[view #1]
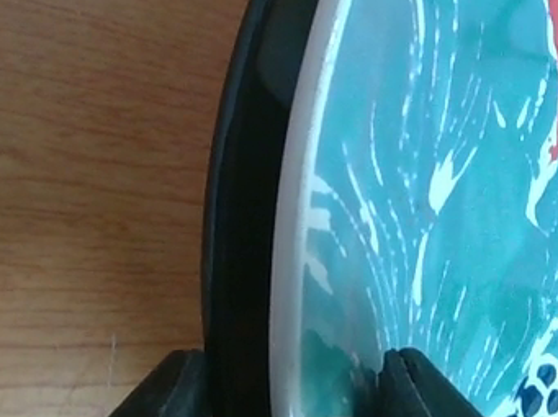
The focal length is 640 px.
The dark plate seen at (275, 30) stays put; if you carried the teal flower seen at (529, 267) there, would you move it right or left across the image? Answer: left
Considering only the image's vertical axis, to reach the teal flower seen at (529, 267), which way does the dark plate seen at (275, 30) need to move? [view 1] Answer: down
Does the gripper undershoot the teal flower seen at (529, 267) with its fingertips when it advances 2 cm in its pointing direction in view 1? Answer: yep
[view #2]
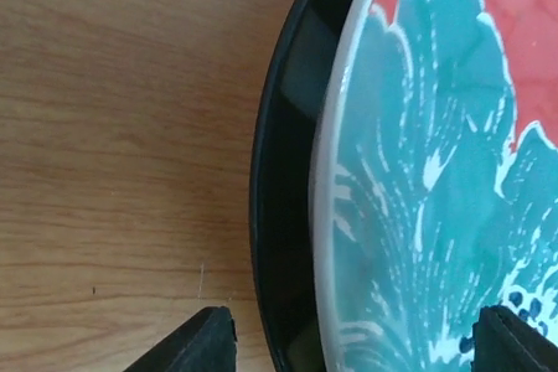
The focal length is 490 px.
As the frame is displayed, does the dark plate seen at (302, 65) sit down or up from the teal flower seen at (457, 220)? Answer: up
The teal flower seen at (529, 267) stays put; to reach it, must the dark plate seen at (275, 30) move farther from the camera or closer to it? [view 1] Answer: farther
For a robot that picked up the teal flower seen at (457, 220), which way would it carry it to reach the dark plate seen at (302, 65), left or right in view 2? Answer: left
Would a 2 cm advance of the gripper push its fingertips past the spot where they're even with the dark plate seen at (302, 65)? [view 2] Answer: nope
